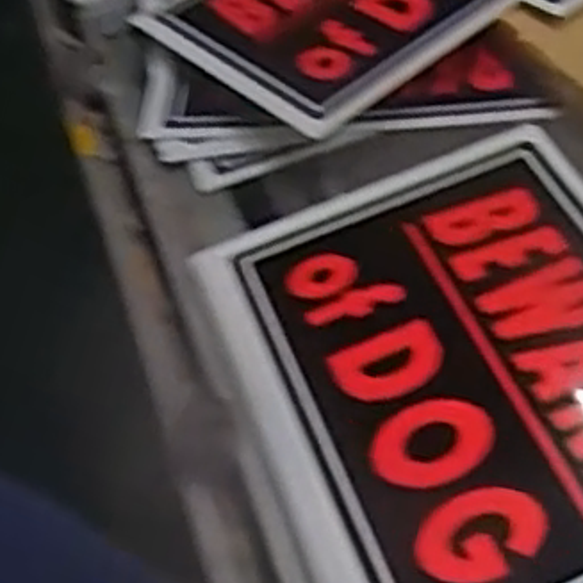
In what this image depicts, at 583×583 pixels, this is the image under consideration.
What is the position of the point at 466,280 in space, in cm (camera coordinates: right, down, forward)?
(11.3, -0.7, 73.7)

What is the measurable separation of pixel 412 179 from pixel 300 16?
23.7cm

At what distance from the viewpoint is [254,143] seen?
3.005 feet

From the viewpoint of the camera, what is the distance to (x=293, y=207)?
0.856m

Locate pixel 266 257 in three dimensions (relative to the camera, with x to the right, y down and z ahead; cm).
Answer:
(-1.7, -2.3, 78.2)

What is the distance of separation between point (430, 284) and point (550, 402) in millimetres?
118

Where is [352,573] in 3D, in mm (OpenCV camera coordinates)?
(32, 148, 615)

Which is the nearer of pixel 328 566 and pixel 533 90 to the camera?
pixel 328 566

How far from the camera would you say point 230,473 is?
2.281ft

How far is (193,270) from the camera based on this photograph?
795 millimetres

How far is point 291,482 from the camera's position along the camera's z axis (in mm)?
669

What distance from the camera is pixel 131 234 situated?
88.8 centimetres

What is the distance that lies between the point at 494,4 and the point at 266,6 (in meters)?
0.207

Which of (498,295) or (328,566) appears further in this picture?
(498,295)

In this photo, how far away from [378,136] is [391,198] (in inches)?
5.20

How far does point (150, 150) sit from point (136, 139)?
1.4 cm

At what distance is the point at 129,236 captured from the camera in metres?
0.886

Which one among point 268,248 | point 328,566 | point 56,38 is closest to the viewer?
point 328,566

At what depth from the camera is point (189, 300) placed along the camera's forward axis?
2.588 ft

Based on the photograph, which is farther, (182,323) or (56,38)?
(56,38)

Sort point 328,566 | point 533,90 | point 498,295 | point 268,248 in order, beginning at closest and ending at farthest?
point 328,566
point 498,295
point 268,248
point 533,90

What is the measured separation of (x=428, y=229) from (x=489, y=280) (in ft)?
0.214

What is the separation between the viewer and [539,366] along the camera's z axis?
66.7 cm
